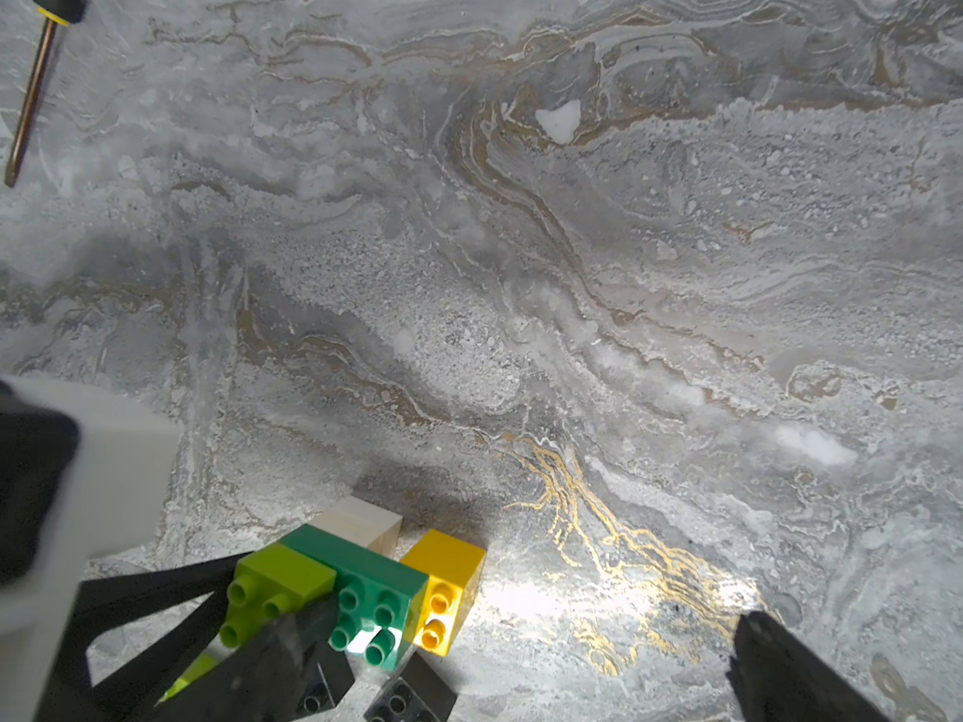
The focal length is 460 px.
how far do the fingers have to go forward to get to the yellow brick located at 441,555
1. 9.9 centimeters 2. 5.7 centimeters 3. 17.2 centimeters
1
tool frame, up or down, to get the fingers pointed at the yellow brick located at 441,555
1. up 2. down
2
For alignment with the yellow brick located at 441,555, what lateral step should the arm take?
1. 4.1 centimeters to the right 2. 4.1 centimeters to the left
2
